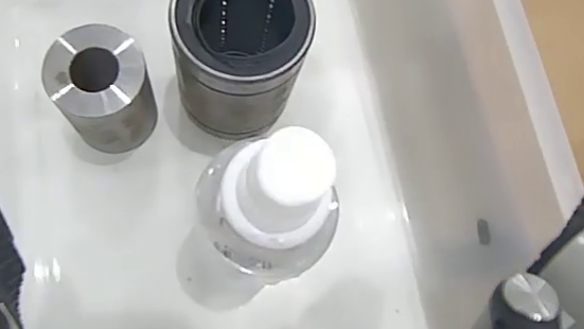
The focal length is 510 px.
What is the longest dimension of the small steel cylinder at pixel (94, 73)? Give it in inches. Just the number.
2.2
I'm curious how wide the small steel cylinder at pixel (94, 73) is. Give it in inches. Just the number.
1.4
